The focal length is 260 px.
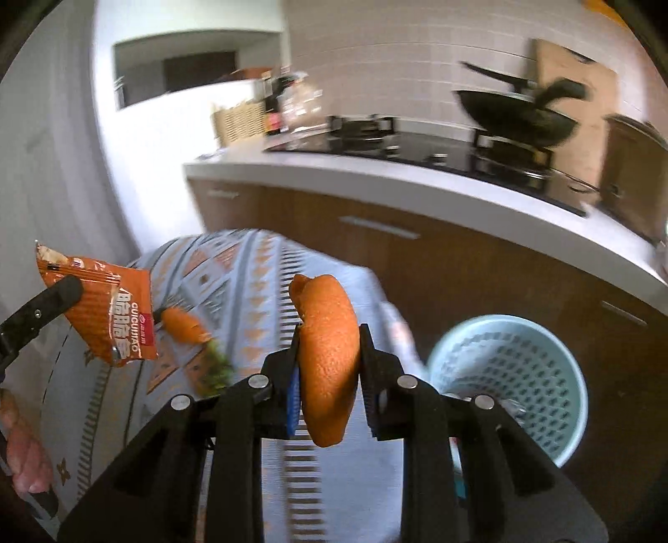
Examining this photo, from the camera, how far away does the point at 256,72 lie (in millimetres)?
799

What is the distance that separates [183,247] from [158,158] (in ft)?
1.435

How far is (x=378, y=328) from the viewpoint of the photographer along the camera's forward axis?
0.929 ft

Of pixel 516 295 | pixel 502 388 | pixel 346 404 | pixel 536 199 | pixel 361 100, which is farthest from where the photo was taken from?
pixel 361 100

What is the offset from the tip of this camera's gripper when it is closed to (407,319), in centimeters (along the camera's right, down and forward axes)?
(16.0, 6.6, 40.6)

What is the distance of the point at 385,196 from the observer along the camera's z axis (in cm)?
38.8

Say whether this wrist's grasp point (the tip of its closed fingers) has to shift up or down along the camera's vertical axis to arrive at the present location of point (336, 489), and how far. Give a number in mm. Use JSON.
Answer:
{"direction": "down", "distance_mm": 146}

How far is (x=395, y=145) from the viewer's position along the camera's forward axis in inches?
18.52

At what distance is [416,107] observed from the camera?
2.437ft

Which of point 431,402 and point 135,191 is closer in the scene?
point 431,402

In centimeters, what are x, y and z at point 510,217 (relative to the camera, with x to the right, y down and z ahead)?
(24.2, -7.5, 28.5)

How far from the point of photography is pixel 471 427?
58 mm

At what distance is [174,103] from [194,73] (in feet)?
1.630

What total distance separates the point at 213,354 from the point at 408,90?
95.5 cm

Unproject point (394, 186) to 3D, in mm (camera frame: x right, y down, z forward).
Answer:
(93, -131, 369)

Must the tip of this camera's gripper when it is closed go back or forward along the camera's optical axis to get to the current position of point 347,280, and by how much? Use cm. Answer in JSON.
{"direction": "forward", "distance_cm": 21.7}

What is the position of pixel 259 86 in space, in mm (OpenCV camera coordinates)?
(-291, -734, 792)

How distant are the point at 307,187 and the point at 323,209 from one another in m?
0.053

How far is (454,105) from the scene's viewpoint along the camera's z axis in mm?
661

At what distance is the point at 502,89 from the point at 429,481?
948 mm

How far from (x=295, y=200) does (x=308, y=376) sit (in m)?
0.479

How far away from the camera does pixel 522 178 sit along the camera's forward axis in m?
0.374

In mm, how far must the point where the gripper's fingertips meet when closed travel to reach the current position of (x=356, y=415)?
129

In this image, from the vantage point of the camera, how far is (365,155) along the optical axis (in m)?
0.455

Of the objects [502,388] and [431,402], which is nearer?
[431,402]

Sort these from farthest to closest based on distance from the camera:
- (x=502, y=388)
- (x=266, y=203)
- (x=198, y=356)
(x=266, y=203) > (x=502, y=388) > (x=198, y=356)

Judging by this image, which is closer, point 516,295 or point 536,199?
point 536,199
